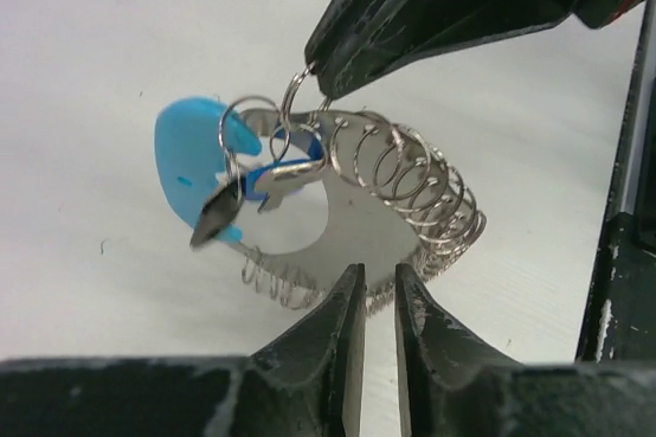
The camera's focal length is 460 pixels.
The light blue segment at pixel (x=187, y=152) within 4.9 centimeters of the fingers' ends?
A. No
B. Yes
A
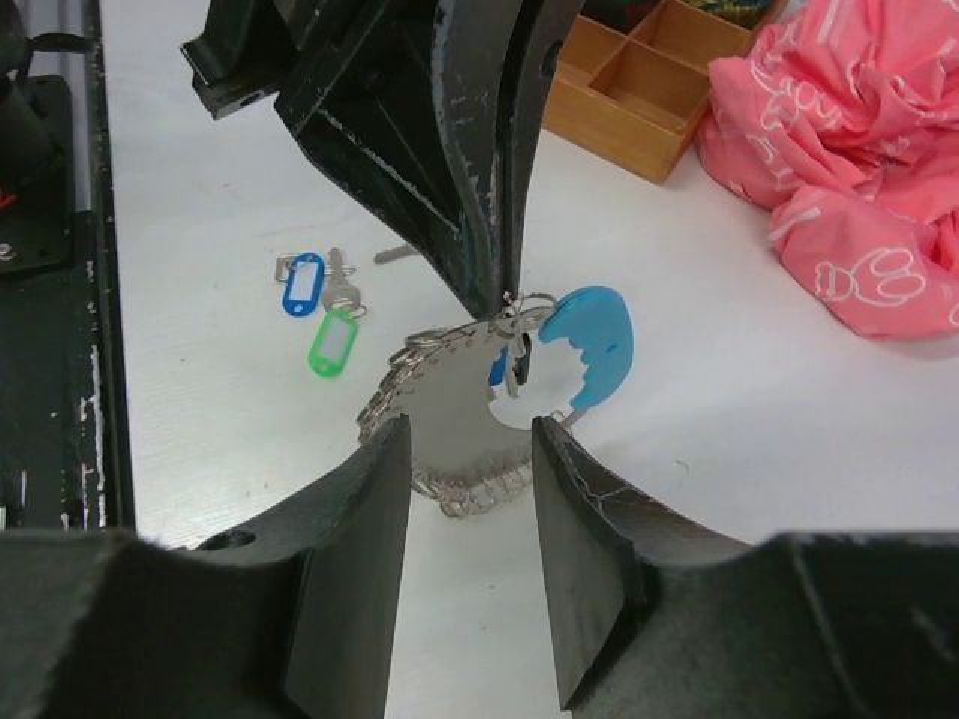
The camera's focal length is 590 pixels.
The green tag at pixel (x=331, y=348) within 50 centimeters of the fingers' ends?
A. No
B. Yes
B
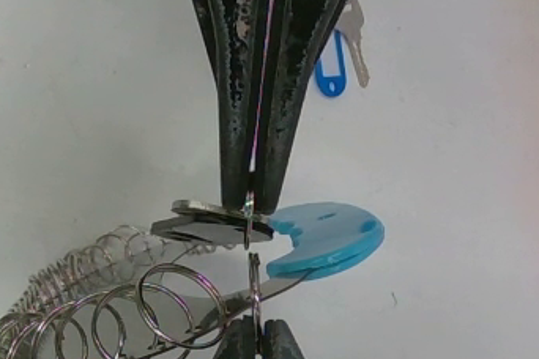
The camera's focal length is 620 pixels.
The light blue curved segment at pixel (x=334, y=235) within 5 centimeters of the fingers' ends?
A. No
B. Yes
B
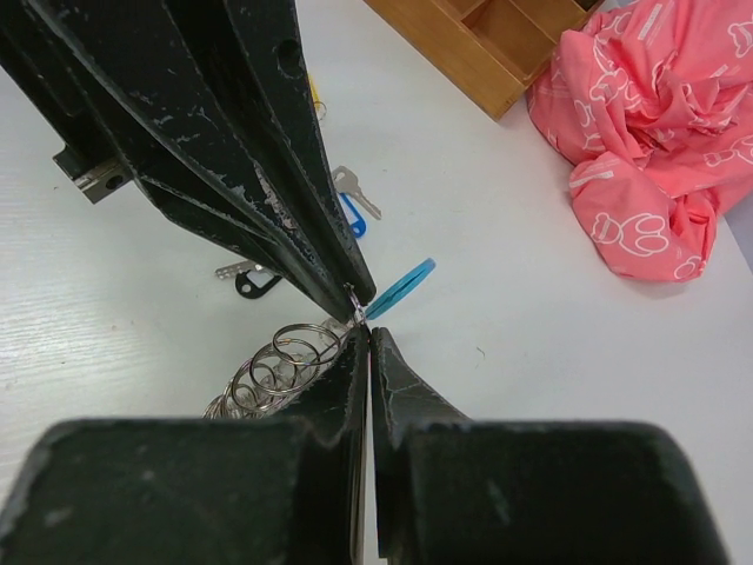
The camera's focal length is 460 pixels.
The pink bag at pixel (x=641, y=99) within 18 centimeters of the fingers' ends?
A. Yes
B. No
B
